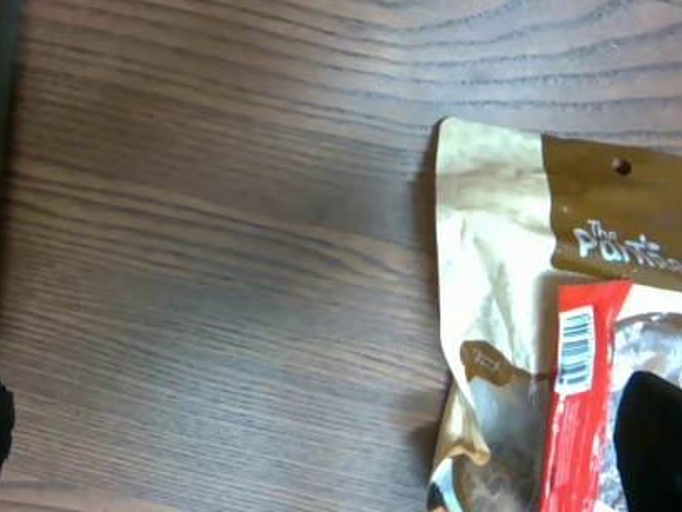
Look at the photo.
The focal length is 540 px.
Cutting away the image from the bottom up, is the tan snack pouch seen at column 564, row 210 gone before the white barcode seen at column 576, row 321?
no
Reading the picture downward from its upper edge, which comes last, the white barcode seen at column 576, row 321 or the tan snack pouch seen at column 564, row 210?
the white barcode
